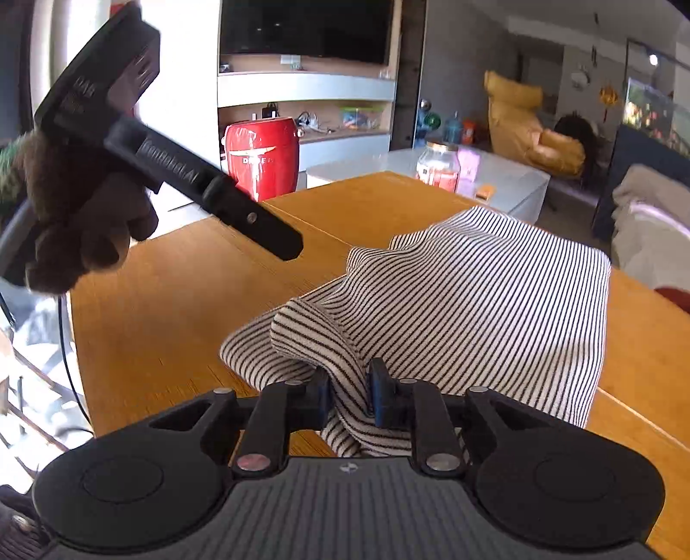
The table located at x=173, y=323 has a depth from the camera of 22.1 cm.
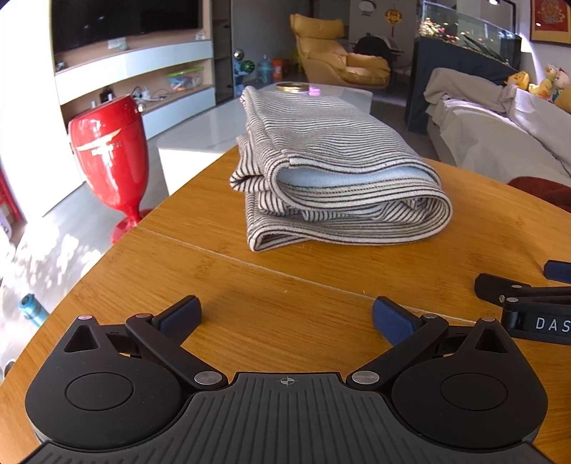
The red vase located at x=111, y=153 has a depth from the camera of 64.6 cm.
